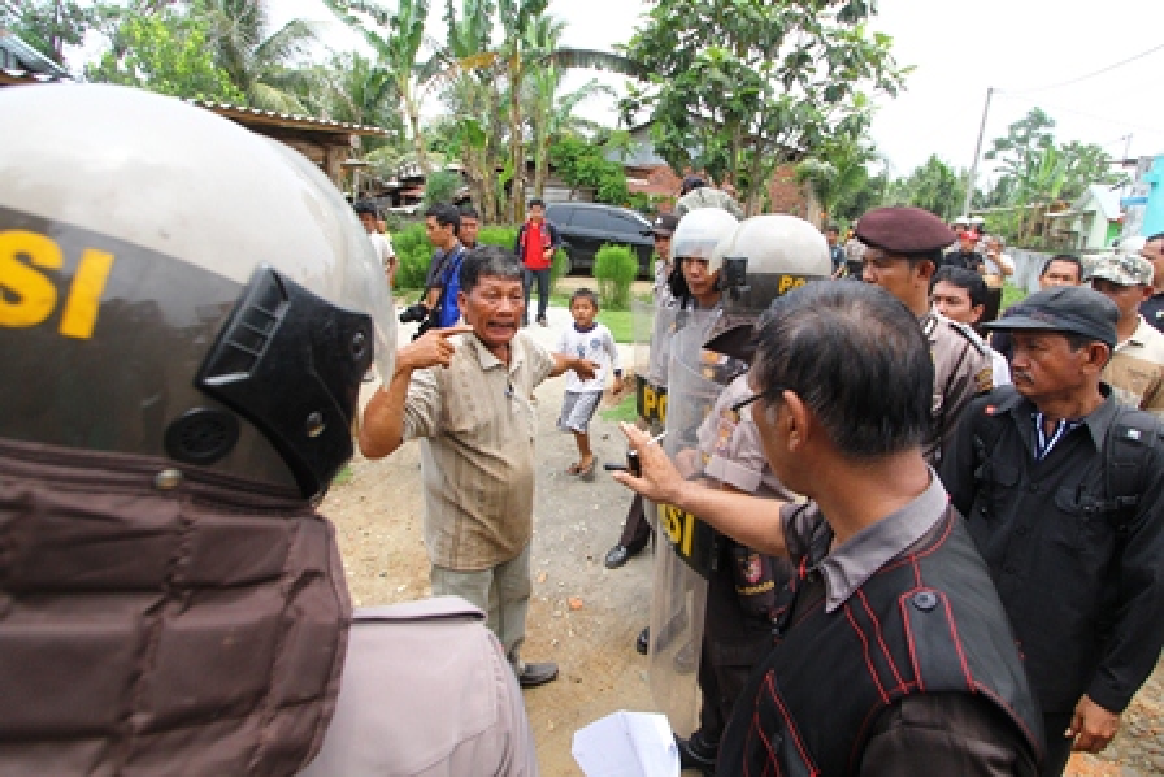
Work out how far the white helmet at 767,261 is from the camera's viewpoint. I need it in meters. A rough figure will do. 2.1 m.
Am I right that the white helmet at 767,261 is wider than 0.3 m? No.
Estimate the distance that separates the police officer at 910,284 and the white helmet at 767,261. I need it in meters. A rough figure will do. 0.4 m.
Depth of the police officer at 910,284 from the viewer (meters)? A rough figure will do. 2.1 m.
